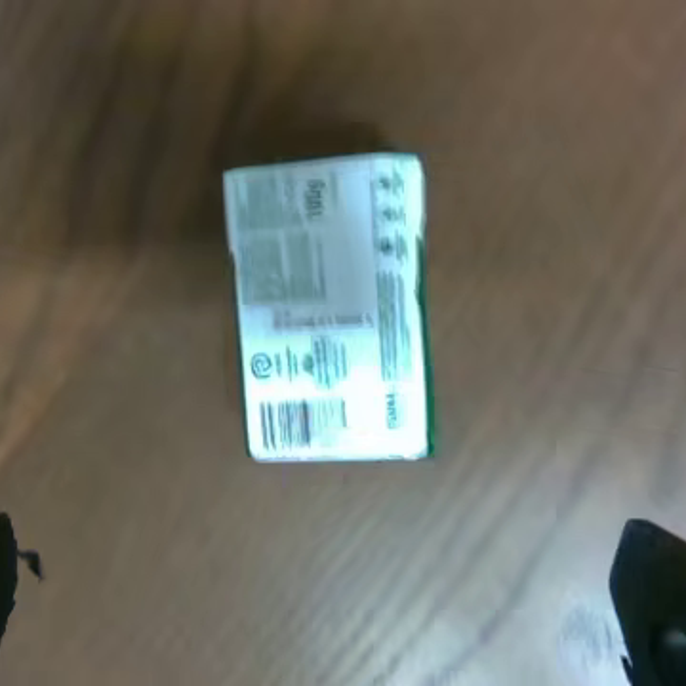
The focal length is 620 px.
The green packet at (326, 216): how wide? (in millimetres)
My estimate is 53 mm.
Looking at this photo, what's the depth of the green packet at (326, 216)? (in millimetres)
About 173 mm.
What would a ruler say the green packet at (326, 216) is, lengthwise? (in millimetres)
Somewhere around 85 mm.
